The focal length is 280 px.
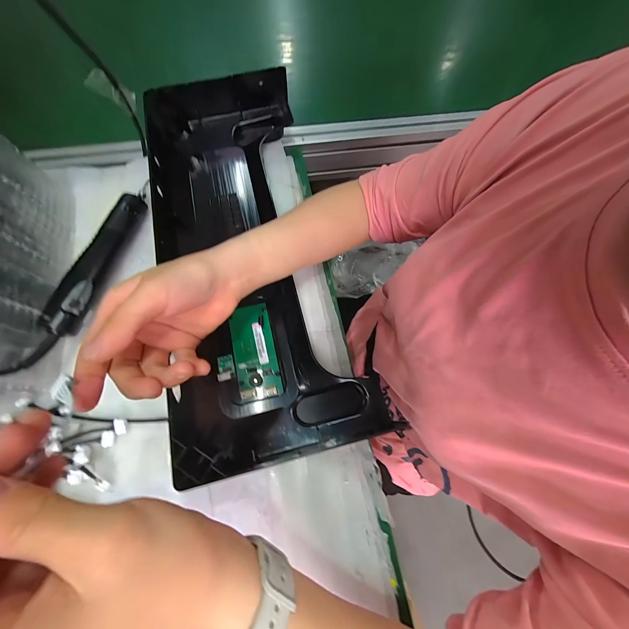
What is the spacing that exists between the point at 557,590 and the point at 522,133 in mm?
290

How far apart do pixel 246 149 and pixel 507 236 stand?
1.281ft

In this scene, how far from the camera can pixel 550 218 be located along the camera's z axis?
0.166m

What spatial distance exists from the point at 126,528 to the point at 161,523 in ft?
0.043

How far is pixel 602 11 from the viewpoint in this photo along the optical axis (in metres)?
0.991

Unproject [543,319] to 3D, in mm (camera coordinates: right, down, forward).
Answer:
(135, 3, 163)

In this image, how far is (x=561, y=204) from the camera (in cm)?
16.4

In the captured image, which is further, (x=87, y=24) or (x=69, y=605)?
(x=87, y=24)

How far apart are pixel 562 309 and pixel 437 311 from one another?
0.089m

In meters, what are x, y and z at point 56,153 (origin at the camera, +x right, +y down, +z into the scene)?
(-0.402, -0.250, 0.428)

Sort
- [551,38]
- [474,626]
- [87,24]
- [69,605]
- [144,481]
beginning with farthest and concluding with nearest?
[551,38], [87,24], [144,481], [474,626], [69,605]

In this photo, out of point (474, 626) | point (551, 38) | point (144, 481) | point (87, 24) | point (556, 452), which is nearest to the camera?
point (556, 452)

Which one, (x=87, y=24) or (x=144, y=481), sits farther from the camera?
(x=87, y=24)

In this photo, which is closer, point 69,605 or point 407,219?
point 69,605

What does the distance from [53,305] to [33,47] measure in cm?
102.9

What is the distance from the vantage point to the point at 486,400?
0.195m

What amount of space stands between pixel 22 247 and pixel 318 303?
33.5cm

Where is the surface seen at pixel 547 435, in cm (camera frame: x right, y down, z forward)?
(13.8, 7.2, 16.2)

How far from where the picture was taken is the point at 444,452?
0.756 feet

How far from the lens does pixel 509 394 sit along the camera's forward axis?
0.594ft

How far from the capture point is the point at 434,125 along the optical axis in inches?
18.45

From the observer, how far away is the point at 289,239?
268 millimetres

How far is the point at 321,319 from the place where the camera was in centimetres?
34.5
